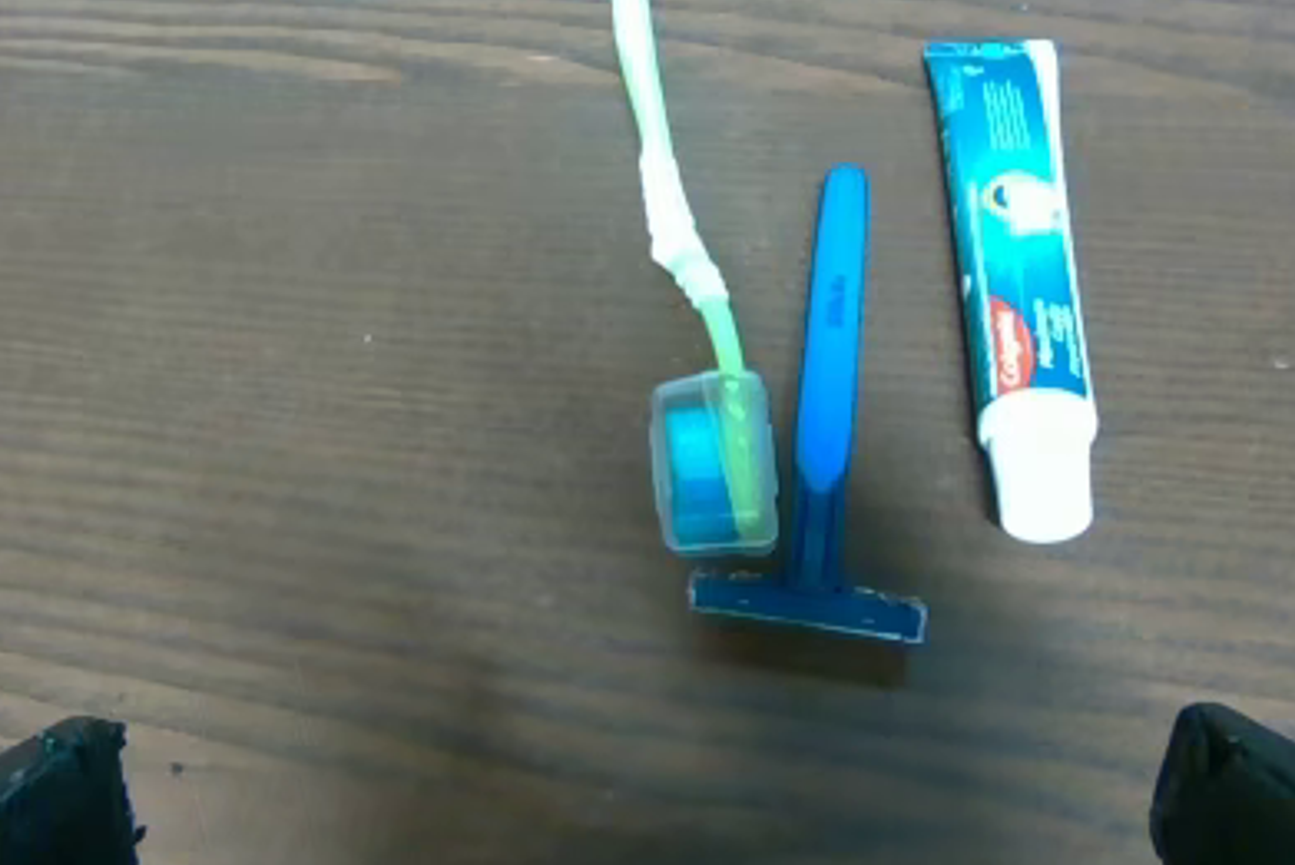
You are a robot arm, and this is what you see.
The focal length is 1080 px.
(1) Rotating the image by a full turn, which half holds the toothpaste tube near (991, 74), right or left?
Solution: right
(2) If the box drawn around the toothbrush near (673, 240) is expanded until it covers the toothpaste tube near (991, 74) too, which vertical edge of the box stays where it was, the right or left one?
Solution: left
